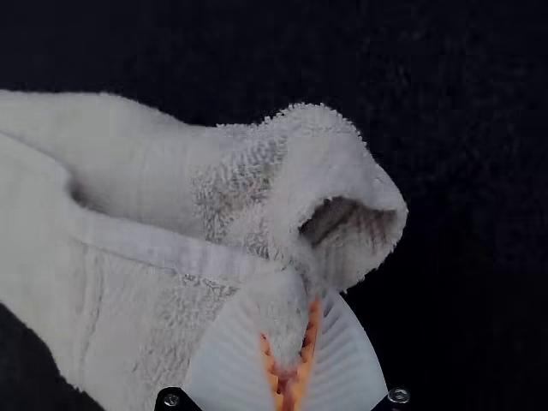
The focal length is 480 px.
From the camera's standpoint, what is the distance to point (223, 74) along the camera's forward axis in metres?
0.164

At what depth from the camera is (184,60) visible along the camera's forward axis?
0.567ft

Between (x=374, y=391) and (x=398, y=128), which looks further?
(x=398, y=128)

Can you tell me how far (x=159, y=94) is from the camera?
0.577ft

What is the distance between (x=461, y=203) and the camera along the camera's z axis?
129mm

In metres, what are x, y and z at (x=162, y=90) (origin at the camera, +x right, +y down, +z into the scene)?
(-0.046, -0.049, 0.176)

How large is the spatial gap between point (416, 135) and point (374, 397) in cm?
7.8

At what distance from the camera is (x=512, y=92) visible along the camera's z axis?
12.4 cm

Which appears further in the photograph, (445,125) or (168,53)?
(168,53)

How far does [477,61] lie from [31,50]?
0.234 metres

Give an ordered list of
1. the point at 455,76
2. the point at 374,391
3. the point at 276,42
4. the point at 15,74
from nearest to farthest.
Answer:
the point at 374,391, the point at 455,76, the point at 276,42, the point at 15,74

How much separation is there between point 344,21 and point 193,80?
0.061m

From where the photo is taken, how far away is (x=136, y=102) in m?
0.176

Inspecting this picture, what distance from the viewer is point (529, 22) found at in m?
0.121

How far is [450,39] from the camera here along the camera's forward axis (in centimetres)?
13.2

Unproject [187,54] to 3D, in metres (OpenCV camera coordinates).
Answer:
(-0.036, -0.062, 0.172)

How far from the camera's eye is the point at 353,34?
0.146m

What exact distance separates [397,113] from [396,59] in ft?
0.060

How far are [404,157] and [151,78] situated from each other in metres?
0.105

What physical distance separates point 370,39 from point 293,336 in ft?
0.313

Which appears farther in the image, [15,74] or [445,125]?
[15,74]

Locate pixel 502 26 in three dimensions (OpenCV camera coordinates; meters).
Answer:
(0.072, -0.061, 0.125)

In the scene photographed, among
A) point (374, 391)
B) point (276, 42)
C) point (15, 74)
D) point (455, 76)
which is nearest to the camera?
point (374, 391)
